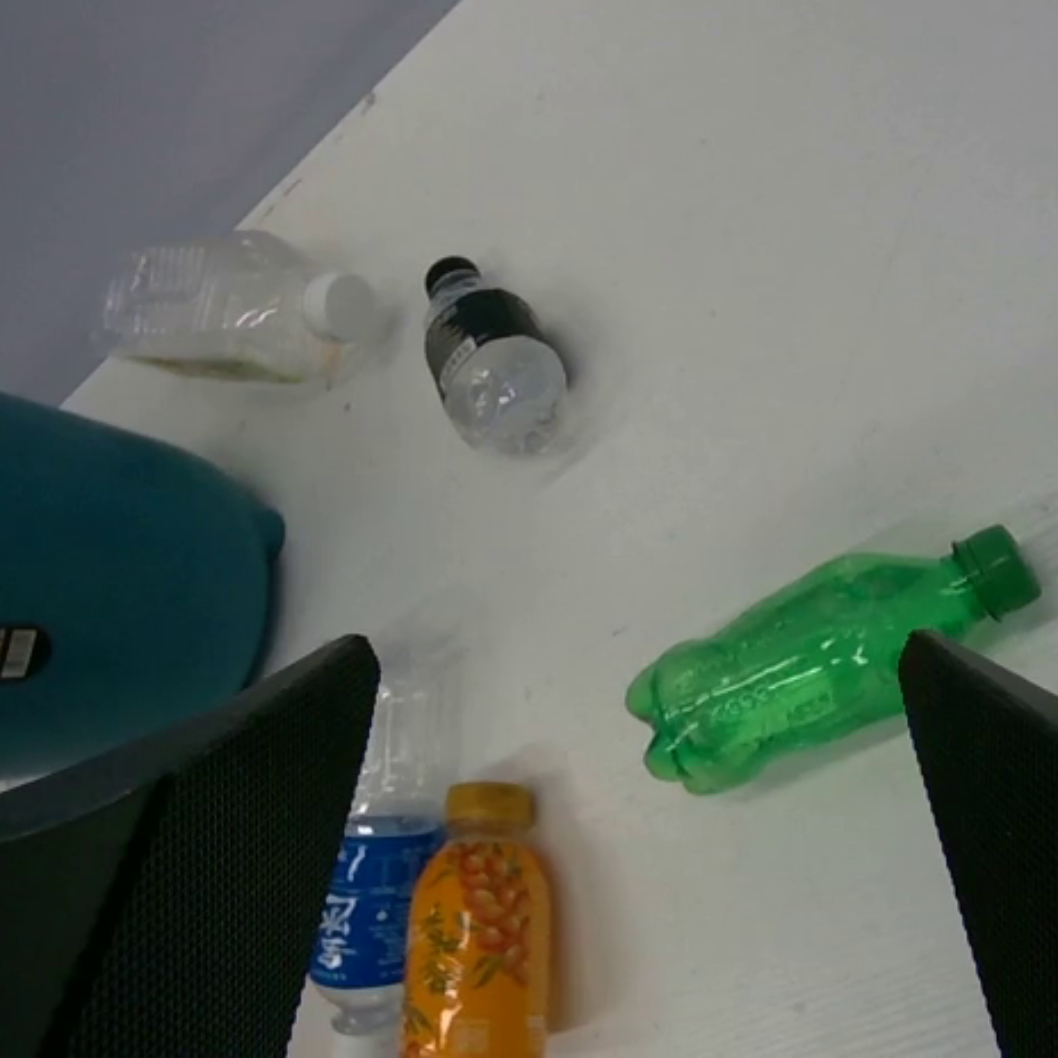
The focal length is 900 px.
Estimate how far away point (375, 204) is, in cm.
57.9
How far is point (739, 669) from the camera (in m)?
0.333
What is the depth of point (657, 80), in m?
0.472
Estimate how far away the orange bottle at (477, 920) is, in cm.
38.8
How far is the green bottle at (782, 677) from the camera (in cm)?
33.4
